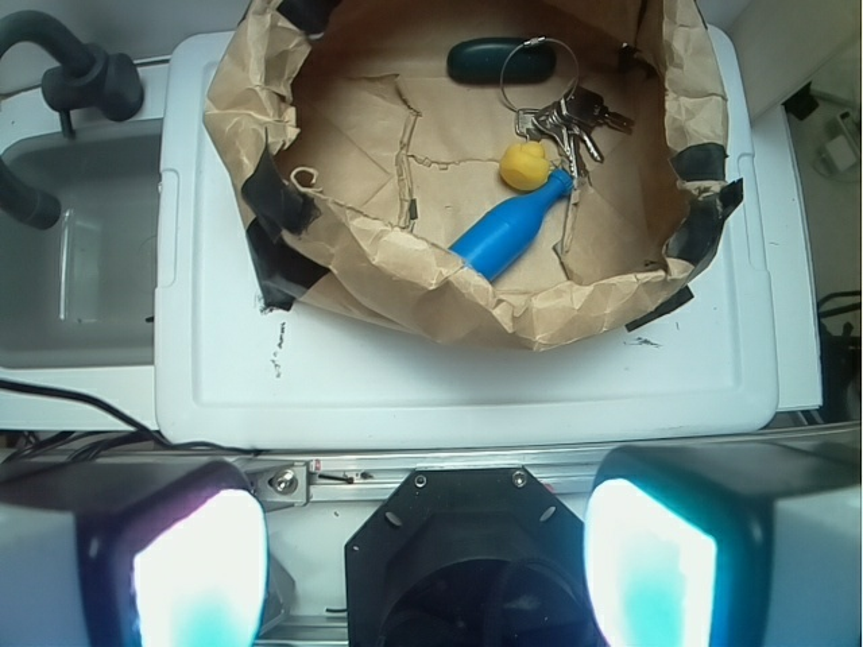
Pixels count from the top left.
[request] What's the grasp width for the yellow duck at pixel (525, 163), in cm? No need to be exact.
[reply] I'd say 3 cm.
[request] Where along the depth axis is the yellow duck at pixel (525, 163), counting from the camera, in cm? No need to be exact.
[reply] 28 cm from the camera.
